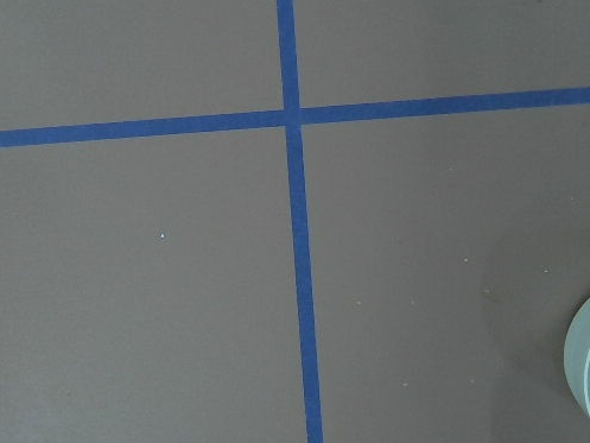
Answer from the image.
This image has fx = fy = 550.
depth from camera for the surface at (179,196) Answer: Roughly 0.346 m.
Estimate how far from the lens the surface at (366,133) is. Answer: The surface at (366,133) sits about 0.348 m away.
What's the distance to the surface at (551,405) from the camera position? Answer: About 0.365 m.
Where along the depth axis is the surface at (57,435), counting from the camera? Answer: 0.353 m.
